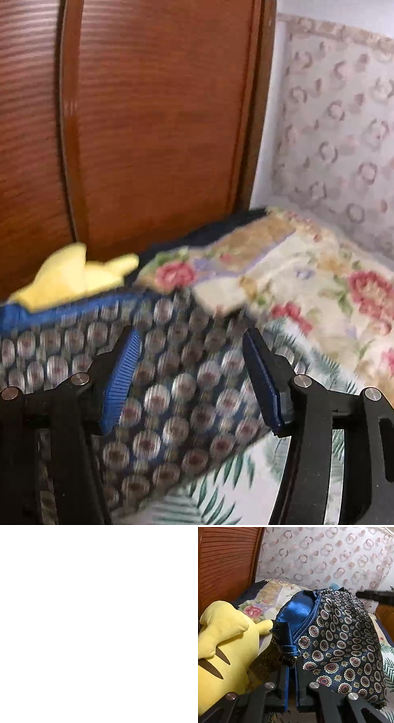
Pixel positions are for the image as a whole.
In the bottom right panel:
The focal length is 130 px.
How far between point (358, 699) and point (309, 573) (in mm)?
2002

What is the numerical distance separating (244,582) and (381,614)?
7.212 feet

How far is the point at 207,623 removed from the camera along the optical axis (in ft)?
0.929

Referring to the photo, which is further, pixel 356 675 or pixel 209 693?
pixel 209 693

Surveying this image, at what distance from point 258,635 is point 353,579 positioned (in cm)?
193.9

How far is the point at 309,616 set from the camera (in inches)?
5.97

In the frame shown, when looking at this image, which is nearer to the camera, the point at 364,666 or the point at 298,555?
the point at 364,666

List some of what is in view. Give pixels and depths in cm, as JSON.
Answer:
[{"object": "patterned curtain wall", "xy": [324, 543], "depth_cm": 157.5}, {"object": "yellow plush toy", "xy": [211, 651], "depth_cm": 23.8}]

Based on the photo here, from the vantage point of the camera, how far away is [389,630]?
158.4cm

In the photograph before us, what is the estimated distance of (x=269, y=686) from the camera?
7.4cm

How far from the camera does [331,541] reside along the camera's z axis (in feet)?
5.093

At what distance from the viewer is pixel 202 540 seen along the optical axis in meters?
0.316

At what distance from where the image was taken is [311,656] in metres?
0.130

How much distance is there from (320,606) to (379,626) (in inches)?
55.45

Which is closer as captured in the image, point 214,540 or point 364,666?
point 364,666

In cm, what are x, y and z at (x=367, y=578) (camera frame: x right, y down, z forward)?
(121.2, -78.1, 177.2)

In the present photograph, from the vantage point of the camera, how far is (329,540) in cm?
154.1

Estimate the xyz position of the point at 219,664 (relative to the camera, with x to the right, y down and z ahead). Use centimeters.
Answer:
(-18.5, 9.3, 25.1)
